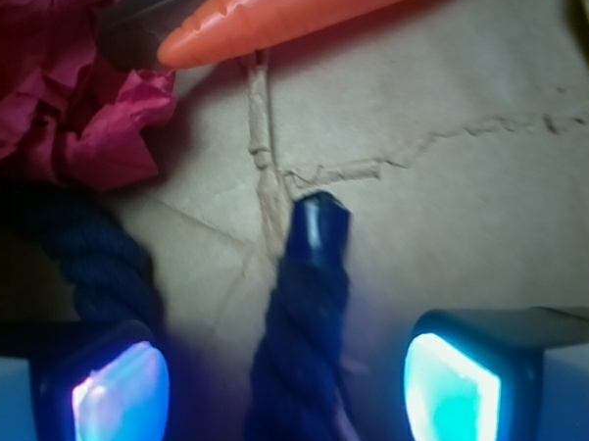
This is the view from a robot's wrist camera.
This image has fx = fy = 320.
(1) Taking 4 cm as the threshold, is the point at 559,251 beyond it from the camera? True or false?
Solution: True.
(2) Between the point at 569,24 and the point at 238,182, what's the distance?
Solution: 11.8 cm.
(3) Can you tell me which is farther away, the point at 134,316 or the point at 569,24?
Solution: The point at 569,24.
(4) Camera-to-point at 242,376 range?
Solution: 8.0 cm.
